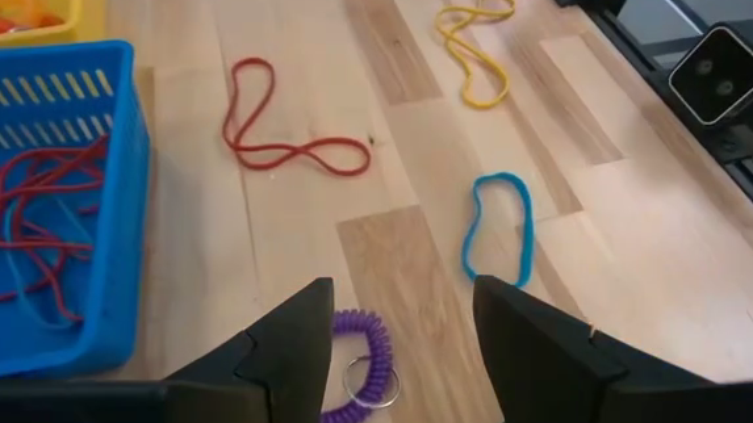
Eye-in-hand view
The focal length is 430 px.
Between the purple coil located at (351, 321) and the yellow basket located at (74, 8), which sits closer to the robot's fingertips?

The purple coil.

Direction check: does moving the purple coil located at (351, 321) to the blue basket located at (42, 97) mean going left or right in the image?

Left.

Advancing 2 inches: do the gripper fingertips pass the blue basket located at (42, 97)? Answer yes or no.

No.

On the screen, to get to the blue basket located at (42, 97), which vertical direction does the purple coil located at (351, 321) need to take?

Up.

